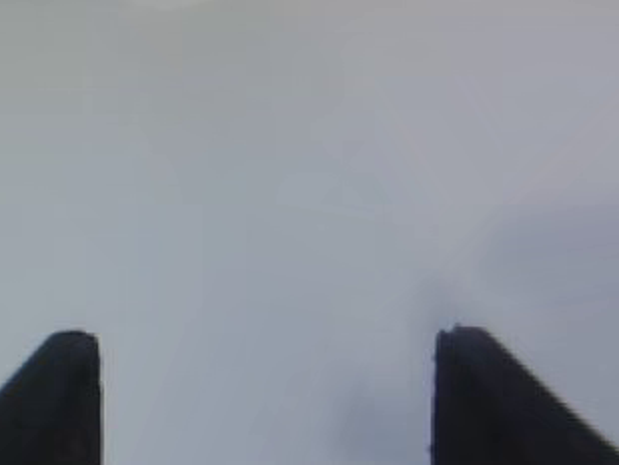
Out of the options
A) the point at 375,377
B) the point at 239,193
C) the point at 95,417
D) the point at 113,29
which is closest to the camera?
the point at 95,417

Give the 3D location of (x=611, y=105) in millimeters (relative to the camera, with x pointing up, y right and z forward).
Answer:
(63, 148, 491)

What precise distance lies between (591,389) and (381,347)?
0.09 m

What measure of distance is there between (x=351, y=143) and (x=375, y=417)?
0.443ft

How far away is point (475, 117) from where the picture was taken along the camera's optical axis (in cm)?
48.7

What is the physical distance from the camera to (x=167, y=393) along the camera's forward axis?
42.2 centimetres

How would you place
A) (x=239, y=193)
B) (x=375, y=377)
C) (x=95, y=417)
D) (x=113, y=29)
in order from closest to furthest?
(x=95, y=417), (x=375, y=377), (x=239, y=193), (x=113, y=29)

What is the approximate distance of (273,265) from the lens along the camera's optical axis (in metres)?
0.45

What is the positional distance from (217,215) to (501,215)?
132 millimetres

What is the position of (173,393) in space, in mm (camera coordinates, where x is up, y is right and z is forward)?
(-68, -58, 421)

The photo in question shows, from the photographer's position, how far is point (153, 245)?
455 millimetres

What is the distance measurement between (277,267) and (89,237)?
9.0 centimetres

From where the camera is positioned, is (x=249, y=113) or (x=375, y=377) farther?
(x=249, y=113)

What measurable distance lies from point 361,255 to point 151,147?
0.12 metres

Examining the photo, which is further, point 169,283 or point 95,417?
point 169,283

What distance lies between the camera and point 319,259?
45.0 cm

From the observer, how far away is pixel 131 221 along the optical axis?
0.46 m

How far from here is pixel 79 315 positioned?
439 millimetres

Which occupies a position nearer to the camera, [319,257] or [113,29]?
[319,257]

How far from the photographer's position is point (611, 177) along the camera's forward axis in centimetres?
47.1

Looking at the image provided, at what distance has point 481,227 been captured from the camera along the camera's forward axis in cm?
45.8

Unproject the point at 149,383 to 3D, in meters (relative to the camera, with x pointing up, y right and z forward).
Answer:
(-0.064, -0.068, 0.424)

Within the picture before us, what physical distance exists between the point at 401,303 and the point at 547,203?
8.6 centimetres
